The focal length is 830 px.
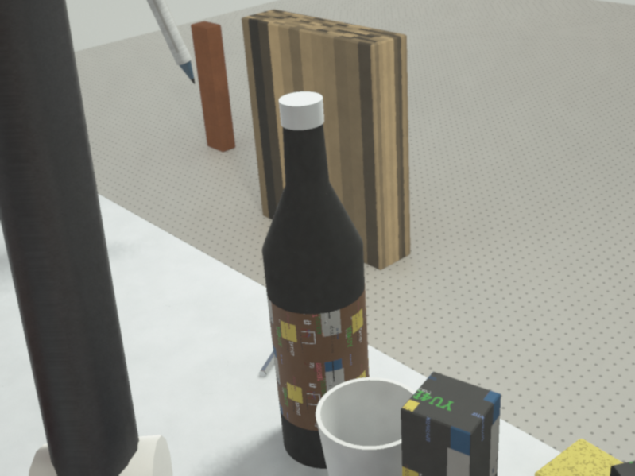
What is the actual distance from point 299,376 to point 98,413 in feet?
0.613

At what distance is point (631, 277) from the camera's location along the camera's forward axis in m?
2.315

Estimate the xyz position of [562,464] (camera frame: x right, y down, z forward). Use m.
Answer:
(0.182, 0.169, 0.618)

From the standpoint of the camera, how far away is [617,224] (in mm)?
2595

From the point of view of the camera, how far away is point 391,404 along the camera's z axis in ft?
1.973

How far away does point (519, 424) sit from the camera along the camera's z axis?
181.5cm

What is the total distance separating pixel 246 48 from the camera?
2.537 meters

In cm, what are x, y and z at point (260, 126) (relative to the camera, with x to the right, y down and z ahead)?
(-18.2, -35.3, 263.3)

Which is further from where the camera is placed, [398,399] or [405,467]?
[398,399]

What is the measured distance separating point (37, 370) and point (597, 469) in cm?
40.1

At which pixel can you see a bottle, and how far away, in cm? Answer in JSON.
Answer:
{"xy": [311, 282], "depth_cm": 59.3}

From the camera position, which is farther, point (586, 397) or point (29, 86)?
point (586, 397)

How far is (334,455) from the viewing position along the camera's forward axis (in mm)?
554

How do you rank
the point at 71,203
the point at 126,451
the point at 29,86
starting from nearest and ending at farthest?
the point at 29,86 < the point at 71,203 < the point at 126,451

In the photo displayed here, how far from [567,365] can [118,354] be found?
1673 millimetres

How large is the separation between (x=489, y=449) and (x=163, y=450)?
21.4cm

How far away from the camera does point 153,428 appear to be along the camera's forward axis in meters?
0.734

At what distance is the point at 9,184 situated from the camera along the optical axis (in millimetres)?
441
